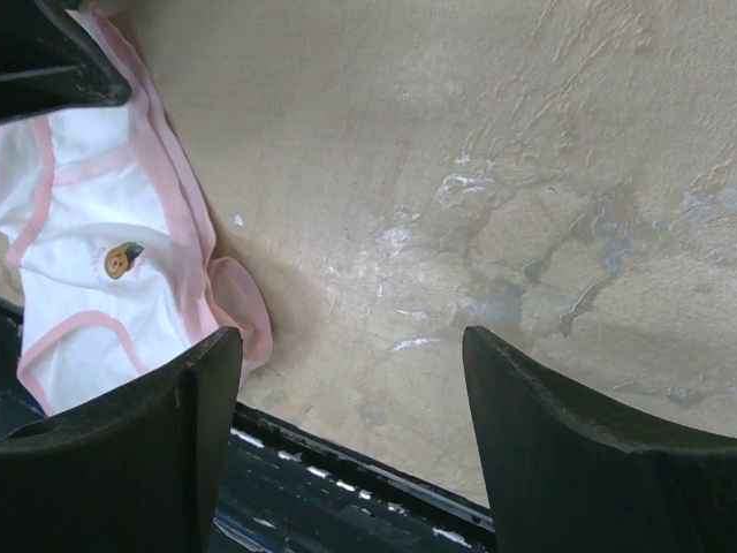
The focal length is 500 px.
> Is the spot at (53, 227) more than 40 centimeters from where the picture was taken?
No
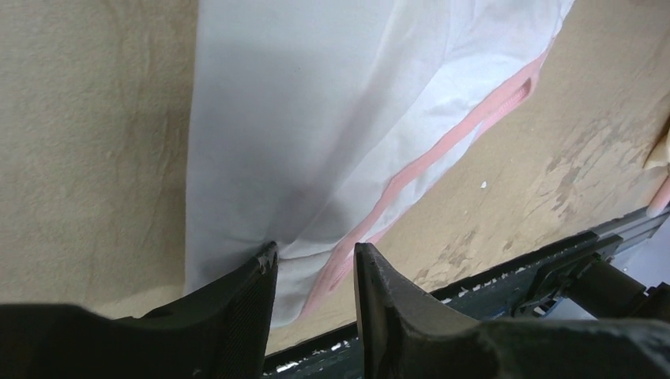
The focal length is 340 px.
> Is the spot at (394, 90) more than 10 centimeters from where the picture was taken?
Yes
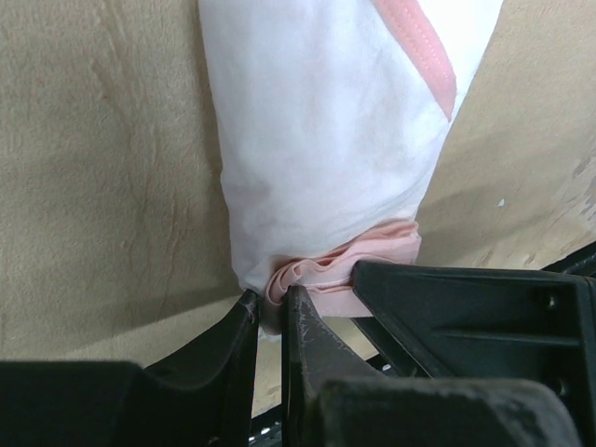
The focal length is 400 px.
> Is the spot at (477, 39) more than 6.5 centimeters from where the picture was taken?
Yes
